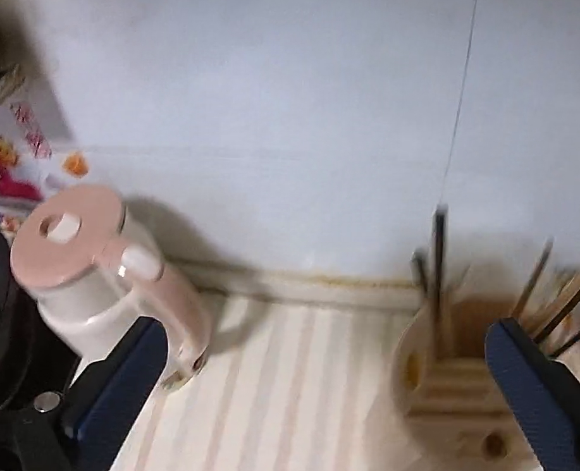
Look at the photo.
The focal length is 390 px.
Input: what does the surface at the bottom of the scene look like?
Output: pale with light pinkish-beige stripes
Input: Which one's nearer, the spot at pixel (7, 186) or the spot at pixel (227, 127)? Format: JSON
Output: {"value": "spot at pixel (227, 127)"}
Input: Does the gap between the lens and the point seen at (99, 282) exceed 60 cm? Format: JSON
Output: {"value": false}
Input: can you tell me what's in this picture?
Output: a pink and white kettle stands on a striped surface by a pale wall, with a beige holder of dark sticks on the right and two dark gripper fingers at the bottom.
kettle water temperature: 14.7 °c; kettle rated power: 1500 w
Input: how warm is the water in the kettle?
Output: the water in the kettle is at 14.7 °c.
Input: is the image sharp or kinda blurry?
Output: a bit blurry
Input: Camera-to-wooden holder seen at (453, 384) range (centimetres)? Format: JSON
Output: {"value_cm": 22.3}
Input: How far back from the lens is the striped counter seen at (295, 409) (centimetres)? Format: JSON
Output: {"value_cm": 42.8}
